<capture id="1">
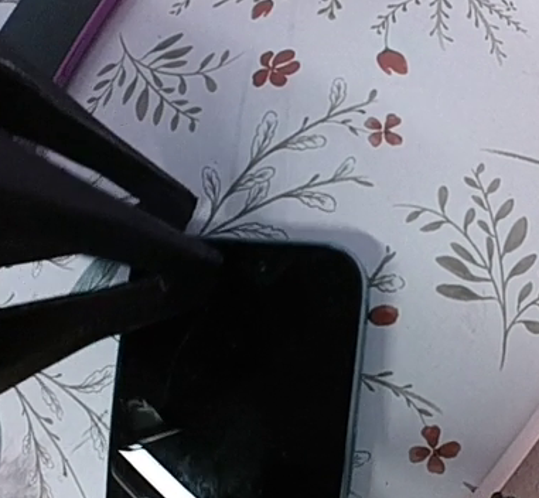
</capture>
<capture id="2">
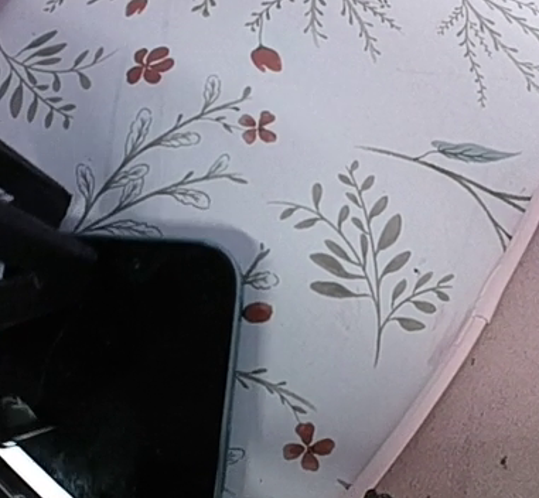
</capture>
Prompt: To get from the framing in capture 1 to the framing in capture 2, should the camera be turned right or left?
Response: right

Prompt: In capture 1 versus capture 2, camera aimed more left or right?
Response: left

